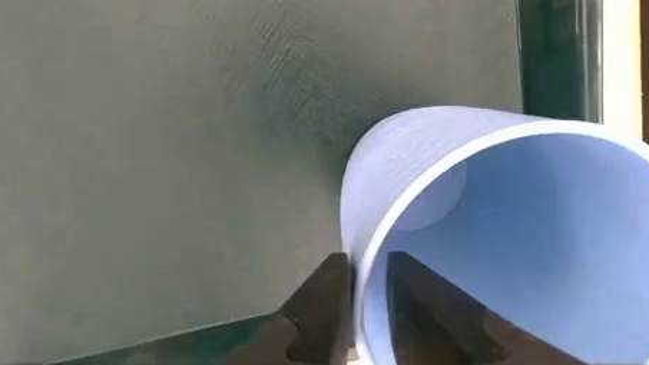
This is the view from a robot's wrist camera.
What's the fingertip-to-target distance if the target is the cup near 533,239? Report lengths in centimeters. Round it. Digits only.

7

